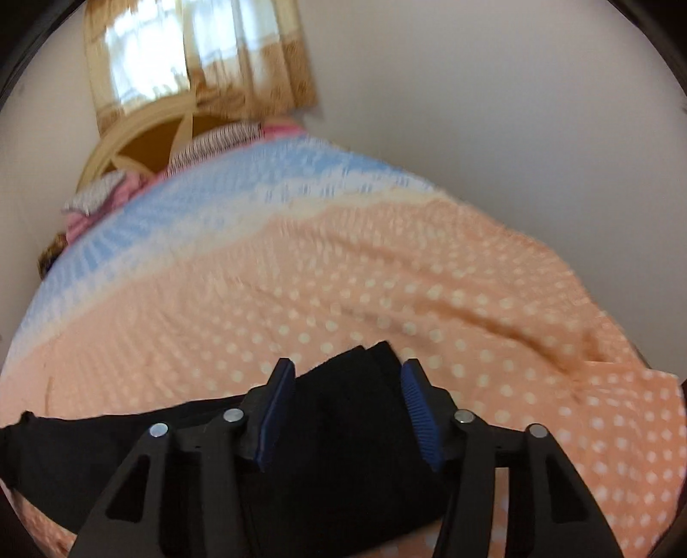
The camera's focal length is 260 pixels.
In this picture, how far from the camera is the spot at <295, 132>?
roughly 113.7 centimetres
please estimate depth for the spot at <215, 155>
roughly 105.6 centimetres
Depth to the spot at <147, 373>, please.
roughly 19.2 centimetres
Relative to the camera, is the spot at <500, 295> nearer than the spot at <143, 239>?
yes
